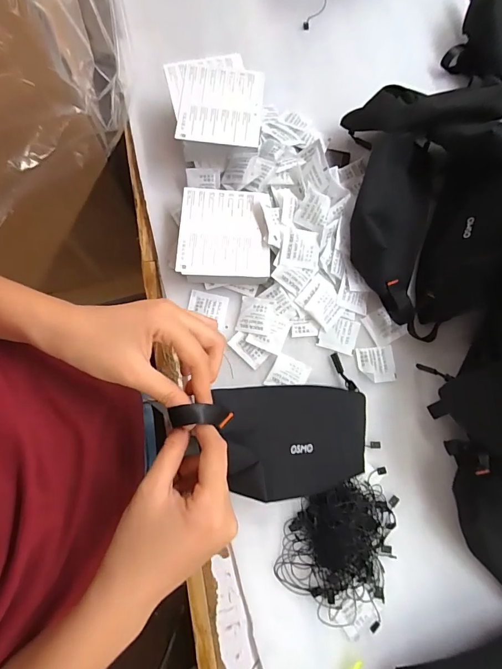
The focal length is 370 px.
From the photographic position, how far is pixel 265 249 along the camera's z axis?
16.01 inches

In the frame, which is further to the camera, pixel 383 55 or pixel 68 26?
pixel 383 55

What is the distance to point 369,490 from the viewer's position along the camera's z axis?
377mm

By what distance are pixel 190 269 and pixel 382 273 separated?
0.211 m

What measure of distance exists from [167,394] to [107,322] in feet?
0.213

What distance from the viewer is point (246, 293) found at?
1.404 feet

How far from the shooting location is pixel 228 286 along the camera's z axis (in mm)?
425

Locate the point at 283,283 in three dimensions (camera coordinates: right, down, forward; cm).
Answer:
(3.7, -5.7, 40.9)

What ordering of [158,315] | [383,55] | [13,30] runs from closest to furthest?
1. [158,315]
2. [13,30]
3. [383,55]

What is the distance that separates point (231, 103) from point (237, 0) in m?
0.301

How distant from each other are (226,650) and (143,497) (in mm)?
226

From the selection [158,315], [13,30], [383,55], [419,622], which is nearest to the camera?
[158,315]

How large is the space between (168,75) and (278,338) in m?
0.326

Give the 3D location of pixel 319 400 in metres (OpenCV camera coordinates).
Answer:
(0.067, 0.064, 0.354)

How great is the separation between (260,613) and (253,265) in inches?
13.69

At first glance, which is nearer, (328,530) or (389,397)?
(328,530)

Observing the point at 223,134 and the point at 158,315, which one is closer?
the point at 158,315

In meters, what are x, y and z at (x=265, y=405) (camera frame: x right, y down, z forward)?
(0.012, 0.061, 0.316)

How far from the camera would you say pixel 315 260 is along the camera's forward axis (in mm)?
409

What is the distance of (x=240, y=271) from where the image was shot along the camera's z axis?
397 mm

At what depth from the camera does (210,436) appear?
253mm

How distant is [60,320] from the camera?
26.0 cm

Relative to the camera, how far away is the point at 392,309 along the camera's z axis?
417 millimetres
